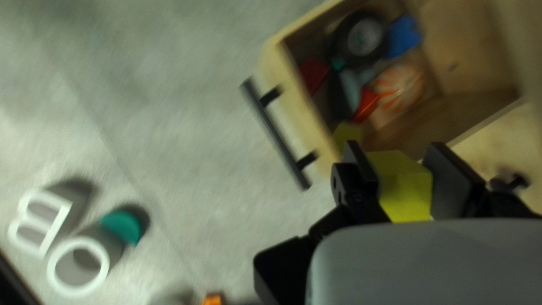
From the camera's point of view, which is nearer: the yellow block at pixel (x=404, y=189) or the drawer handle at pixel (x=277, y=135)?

yellow block

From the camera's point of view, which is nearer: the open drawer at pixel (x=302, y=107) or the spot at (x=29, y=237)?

open drawer at pixel (x=302, y=107)

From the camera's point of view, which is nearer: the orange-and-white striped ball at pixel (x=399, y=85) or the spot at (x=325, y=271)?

spot at (x=325, y=271)

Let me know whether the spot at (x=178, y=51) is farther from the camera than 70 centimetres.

no

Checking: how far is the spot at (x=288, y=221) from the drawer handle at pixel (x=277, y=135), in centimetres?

14.4

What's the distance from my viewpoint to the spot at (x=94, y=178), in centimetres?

36.8

